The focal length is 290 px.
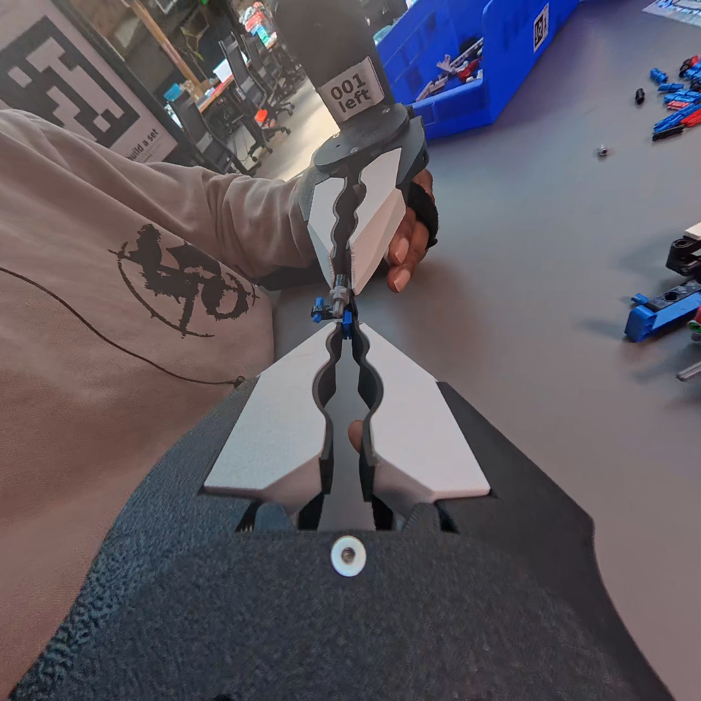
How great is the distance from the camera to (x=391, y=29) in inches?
17.37

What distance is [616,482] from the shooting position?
0.14 m

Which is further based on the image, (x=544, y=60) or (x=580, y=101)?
(x=544, y=60)

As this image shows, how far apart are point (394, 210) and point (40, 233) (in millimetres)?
257

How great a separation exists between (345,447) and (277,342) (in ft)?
0.55

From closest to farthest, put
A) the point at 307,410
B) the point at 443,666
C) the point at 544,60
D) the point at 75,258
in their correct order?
the point at 443,666
the point at 307,410
the point at 75,258
the point at 544,60

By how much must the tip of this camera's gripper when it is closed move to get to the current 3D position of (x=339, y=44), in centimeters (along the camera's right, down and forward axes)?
(-0.7, -17.1, 2.5)

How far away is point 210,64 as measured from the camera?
14.274 feet

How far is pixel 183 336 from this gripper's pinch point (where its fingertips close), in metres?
0.18

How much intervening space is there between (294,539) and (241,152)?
17.534 feet

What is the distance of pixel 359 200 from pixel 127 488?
24.7 cm

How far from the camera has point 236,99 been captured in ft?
12.10

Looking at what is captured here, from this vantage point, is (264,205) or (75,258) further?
(264,205)

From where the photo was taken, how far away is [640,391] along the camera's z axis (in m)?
0.15

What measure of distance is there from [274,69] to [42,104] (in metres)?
5.56

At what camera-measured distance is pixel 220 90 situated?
336.9 cm

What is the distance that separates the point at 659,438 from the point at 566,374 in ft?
0.15

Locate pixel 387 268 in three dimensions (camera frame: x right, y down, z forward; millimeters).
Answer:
(39, -86, 311)

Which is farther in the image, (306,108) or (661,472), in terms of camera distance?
(306,108)

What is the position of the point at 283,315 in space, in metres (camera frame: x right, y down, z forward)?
(-0.083, -0.043, 0.365)

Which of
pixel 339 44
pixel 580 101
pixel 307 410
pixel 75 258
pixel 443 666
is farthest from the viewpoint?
pixel 580 101

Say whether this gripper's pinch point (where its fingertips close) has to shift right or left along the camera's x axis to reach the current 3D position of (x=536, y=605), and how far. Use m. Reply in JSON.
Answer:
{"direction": "right", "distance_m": 0.028}

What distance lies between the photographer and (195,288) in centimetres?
29.4

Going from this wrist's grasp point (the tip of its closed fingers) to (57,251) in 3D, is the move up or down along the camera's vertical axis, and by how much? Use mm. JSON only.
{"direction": "up", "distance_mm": 59}

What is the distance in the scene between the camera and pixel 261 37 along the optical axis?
432.9 cm

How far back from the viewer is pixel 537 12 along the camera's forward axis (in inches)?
13.25

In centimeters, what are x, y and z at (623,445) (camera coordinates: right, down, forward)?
(13.3, 4.7, 14.4)
